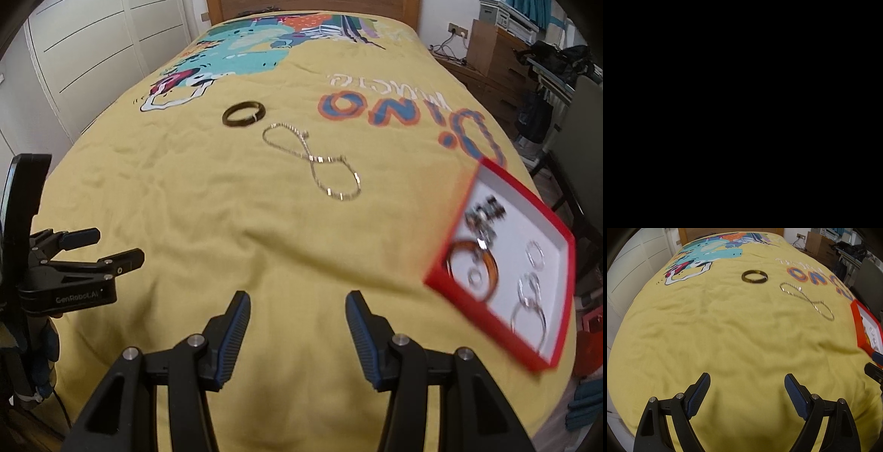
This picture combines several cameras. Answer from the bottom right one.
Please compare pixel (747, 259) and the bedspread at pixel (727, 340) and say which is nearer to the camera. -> bedspread at pixel (727, 340)
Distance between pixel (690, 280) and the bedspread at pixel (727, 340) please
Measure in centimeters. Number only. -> 29
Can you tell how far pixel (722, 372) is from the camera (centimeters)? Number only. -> 15
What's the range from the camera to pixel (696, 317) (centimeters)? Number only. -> 20
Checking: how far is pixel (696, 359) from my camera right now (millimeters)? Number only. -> 165
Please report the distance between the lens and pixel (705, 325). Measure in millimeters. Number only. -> 191
